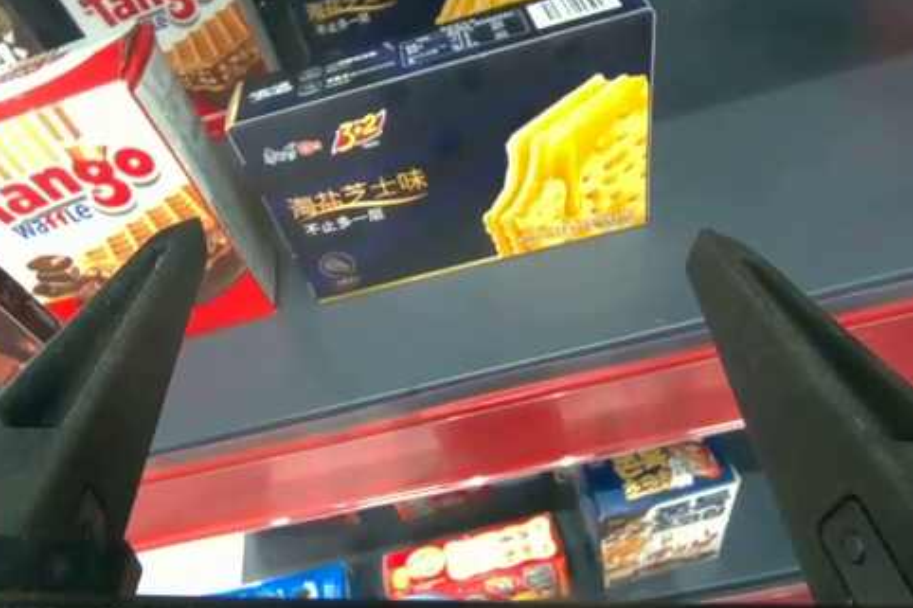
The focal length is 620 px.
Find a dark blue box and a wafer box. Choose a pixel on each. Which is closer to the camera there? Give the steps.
Dark blue box: at (444, 160), depth ≈ 25.1 cm
Wafer box: at (40, 180), depth ≈ 22.5 cm
Depths: 22.5 < 25.1
Closer to the camera: wafer box
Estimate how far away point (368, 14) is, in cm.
39.1
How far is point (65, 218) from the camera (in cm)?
23.8
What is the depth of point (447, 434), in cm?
25.6
